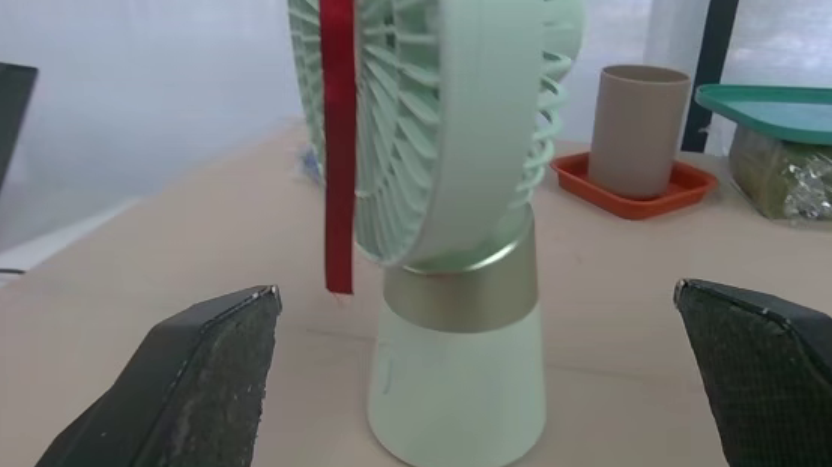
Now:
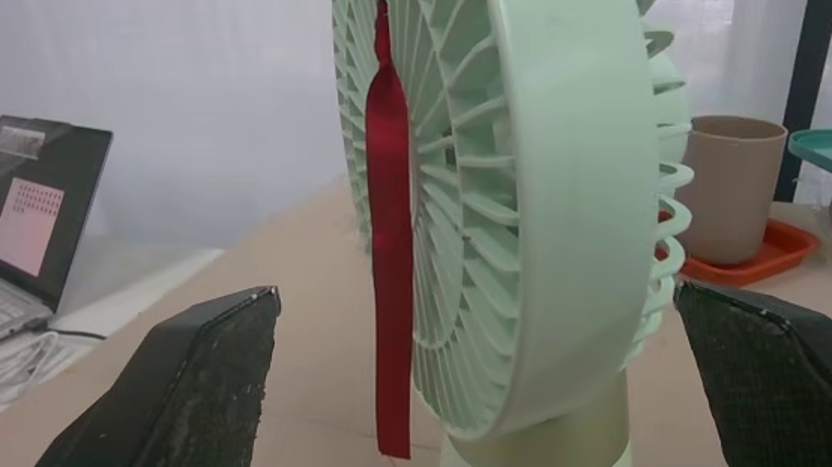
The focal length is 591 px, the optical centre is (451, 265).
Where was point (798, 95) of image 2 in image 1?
[708, 58]
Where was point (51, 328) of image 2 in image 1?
out of view
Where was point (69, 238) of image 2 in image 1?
out of view
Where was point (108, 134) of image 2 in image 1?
[33, 70]
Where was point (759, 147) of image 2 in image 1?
[664, 92]
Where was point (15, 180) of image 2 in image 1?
out of view
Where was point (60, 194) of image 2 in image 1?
out of view
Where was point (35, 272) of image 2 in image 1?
out of view
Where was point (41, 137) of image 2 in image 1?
out of view
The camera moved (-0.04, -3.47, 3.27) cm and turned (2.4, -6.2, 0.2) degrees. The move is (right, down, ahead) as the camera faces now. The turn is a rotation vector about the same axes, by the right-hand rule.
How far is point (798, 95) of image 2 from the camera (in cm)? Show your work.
In image 1: (708, 58)
Lens distortion: small
Without the rotation = (708, 58) rotated by (-2.4, 6.2, -0.2) degrees = (783, 74)
Shift in y = 74 - 95 = -21 px
Pixels from centre = 74 - 265 = -191 px
Depth = (focal length × move down - pixels from centre × move ahead) / shift = (591 × (-3.47) - (-191) × 3.27) / (-21) = (-2050.77 - (-624.57)) / (-21) = -1426.2 / (-21) = 67.9 cm
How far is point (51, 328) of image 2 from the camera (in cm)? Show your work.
In image 1: out of view, so can't triangulate
Depth ≈ 61.1 cm
